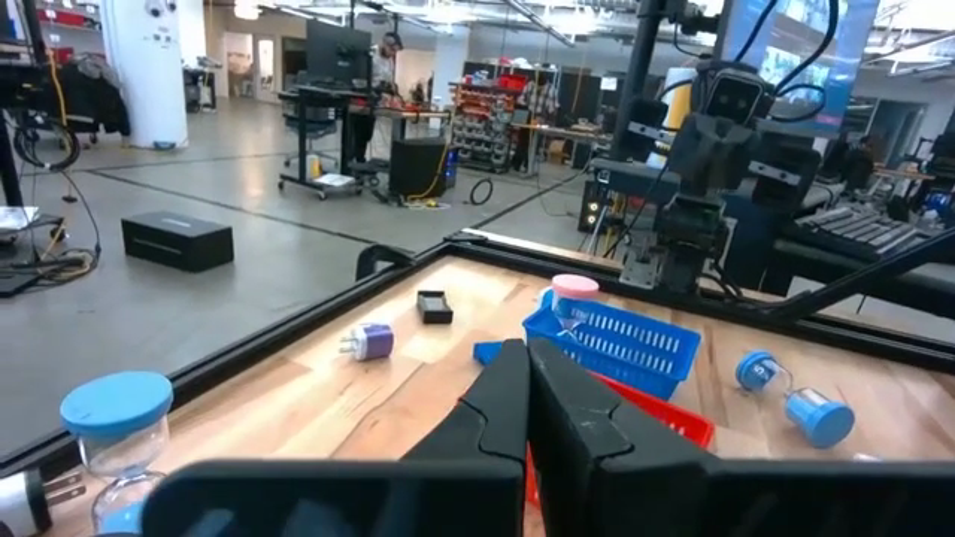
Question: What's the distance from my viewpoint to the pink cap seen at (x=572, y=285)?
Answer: Around 45.1 centimeters.

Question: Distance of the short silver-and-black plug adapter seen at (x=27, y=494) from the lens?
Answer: 25.7 centimeters, roughly.

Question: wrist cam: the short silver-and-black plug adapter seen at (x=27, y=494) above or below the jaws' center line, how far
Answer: 14.4 centimeters down.

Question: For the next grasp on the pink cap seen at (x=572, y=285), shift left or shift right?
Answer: I'm going with right.

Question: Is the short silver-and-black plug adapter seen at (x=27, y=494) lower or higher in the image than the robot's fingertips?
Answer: In the image, the short silver-and-black plug adapter seen at (x=27, y=494) appears lower than the robot's fingertips.

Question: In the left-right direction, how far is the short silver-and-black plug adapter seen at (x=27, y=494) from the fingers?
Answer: Maybe 25.4 centimeters to the left.

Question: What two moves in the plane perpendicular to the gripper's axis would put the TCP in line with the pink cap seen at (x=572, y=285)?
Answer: Go 7.3 centimeters to the right and 11.0 centimeters down.

